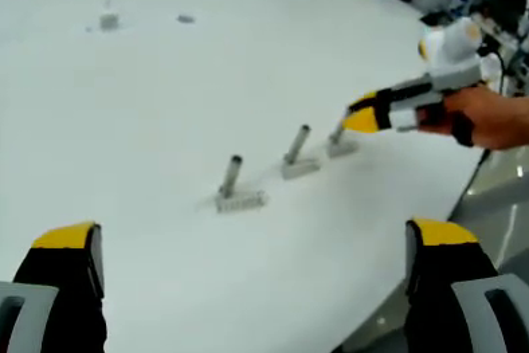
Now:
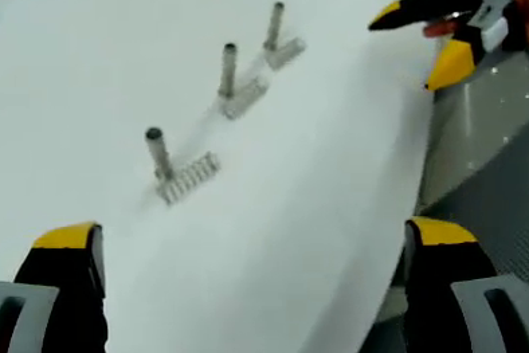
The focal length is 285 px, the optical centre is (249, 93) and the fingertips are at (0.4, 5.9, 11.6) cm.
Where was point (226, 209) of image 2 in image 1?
[258, 232]
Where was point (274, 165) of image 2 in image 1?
[303, 220]
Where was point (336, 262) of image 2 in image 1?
[331, 299]
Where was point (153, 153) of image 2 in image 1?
[227, 172]
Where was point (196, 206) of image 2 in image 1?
[239, 223]
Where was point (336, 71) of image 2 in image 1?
[375, 175]
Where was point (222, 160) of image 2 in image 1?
[270, 200]
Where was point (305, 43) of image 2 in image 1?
[359, 147]
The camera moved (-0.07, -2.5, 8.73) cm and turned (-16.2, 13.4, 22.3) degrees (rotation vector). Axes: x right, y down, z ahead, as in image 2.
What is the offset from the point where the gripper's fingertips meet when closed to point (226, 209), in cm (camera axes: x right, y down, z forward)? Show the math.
Match in image 1: (258, 232)
Lens distortion: too large to triangulate
Estimated depth ≈ 20.2 cm
Right of the camera ≈ -1.8 cm
Down from the camera ≈ 8.7 cm
Offset = (right, down, depth) - fingertips = (-1.8, 8.7, 20.2) - (0.4, 5.9, 11.6) = (-2.2, 2.8, 8.6) cm
Between the fingers? no
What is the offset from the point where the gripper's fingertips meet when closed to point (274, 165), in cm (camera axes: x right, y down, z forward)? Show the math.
Match in image 1: (303, 220)
Lens distortion: too large to triangulate
Estimated depth ≈ 23.1 cm
Right of the camera ≈ 2.0 cm
Down from the camera ≈ 6.0 cm
Offset = (right, down, depth) - fingertips = (2.0, 6.0, 23.1) - (0.4, 5.9, 11.6) = (1.6, 0.1, 11.5) cm
Between the fingers? no
